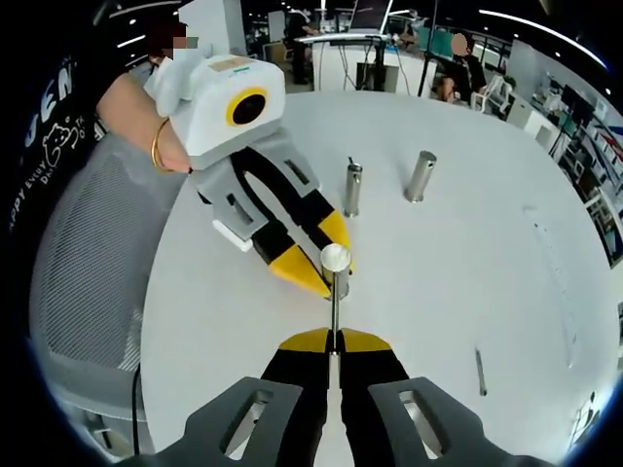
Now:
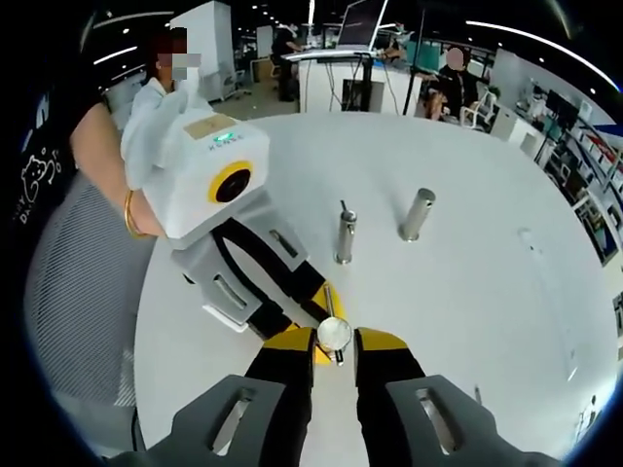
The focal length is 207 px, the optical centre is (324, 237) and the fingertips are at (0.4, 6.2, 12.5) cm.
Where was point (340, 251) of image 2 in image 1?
[347, 205]
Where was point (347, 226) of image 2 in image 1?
[353, 176]
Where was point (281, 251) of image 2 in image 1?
[294, 178]
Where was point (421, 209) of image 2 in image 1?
[423, 170]
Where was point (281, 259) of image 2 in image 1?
[293, 185]
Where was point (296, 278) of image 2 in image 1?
[305, 206]
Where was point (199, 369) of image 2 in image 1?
[206, 307]
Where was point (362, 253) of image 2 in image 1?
[368, 208]
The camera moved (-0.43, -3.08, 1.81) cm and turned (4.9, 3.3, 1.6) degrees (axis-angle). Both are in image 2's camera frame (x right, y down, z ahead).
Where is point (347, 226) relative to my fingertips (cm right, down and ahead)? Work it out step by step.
Match in image 1: (353, 176)
Lens distortion: too large to triangulate
Depth by eye ≈ 16.0 cm
Right of the camera = (x − centre x) × depth ÷ focal length = (347 − 324) × 16.0 ÷ 207 = 1.8 cm
Down from the camera = (y − centre y) × depth ÷ focal length = (226 − 237) × 16.0 ÷ 207 = -0.9 cm
Offset = (right, down, depth) − fingertips = (1.8, -0.9, 16.0) − (0.4, 6.2, 12.5) = (1.4, -7.1, 3.5) cm
Between the fingers? no
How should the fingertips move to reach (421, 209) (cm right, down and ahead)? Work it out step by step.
Match in image 1: (423, 170)
Lens distortion: too large to triangulate
Depth by eye ≈ 18.7 cm
Right of the camera ≈ 9.6 cm
Down from the camera ≈ -2.8 cm
Offset = (right, down, depth) − fingertips = (9.6, -2.8, 18.7) − (0.4, 6.2, 12.5) = (9.2, -9.0, 6.2) cm
Between the fingers? no
